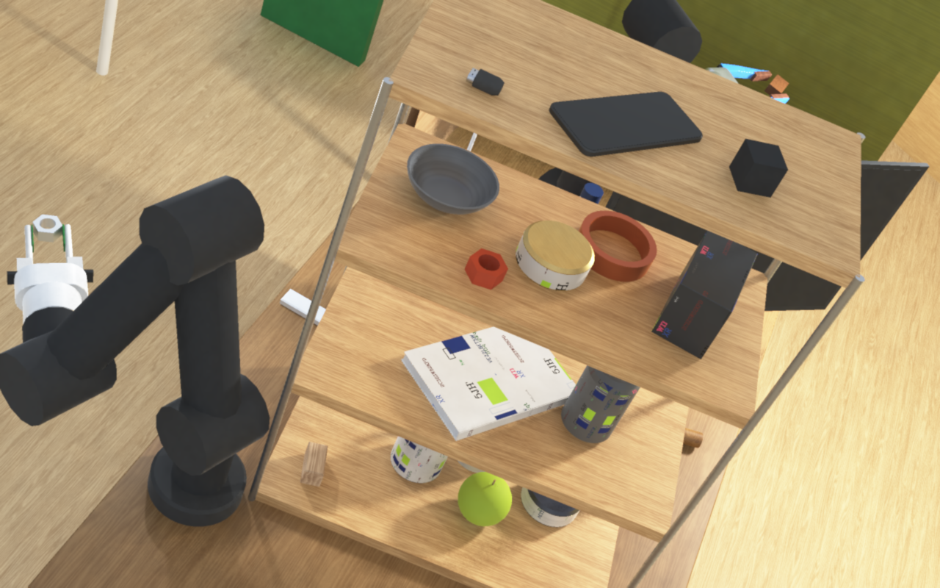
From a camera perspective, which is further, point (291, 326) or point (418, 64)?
point (291, 326)

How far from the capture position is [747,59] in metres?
2.153

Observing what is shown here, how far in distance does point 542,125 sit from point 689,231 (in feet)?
2.279

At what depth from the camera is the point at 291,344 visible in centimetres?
187.4

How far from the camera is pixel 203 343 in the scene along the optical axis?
1450mm

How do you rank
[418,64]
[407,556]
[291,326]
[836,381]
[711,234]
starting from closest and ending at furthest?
1. [418,64]
2. [711,234]
3. [407,556]
4. [291,326]
5. [836,381]

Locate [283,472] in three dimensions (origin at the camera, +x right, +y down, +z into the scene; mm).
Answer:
(-248, 239, 1688)

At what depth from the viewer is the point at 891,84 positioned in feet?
6.838

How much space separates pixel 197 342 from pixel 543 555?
0.579m

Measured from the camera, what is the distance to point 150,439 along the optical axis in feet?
7.957

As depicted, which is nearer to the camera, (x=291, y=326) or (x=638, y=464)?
(x=638, y=464)

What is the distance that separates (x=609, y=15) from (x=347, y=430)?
0.902 meters

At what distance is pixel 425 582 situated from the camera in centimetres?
165.9

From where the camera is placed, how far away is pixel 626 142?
4.068ft

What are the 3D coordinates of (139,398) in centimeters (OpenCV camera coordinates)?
(-64.8, 20.5, 248.3)

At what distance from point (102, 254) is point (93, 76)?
615 millimetres

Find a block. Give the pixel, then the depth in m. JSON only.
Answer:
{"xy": [758, 167], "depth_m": 1.236}

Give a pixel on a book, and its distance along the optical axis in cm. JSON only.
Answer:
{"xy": [487, 380], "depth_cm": 158.3}

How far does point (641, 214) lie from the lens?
180.9 cm
